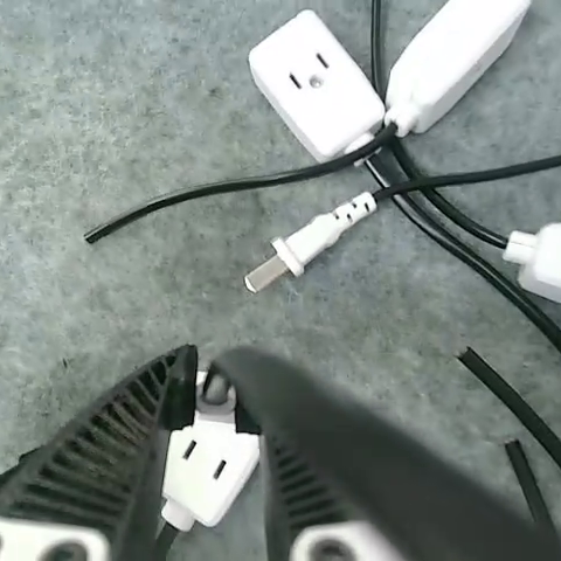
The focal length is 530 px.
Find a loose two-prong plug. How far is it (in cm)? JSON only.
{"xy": [305, 244], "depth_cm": 19.4}
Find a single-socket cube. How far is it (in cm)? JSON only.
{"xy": [317, 81], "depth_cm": 20.5}
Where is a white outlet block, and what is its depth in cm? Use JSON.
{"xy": [206, 462], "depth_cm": 19.6}
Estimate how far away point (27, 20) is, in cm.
26.8
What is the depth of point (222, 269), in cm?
23.1
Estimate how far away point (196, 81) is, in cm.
24.0
